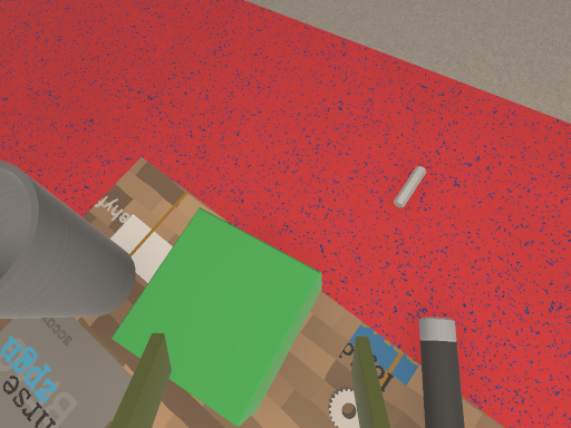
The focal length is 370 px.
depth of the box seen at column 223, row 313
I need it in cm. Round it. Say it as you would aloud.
Seventeen centimetres
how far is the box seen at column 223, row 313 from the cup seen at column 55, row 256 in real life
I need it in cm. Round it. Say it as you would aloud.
Eight centimetres
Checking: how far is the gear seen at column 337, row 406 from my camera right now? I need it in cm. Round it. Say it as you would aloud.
Eighteen centimetres
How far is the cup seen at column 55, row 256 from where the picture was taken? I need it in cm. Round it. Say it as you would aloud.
Fifteen centimetres
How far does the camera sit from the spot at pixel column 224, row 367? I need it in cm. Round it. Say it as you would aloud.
Sixteen centimetres
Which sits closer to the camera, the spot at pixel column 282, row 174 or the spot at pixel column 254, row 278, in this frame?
The spot at pixel column 254, row 278
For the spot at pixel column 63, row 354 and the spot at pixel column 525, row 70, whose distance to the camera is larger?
The spot at pixel column 525, row 70
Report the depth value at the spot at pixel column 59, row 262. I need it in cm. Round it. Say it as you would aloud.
Sixteen centimetres
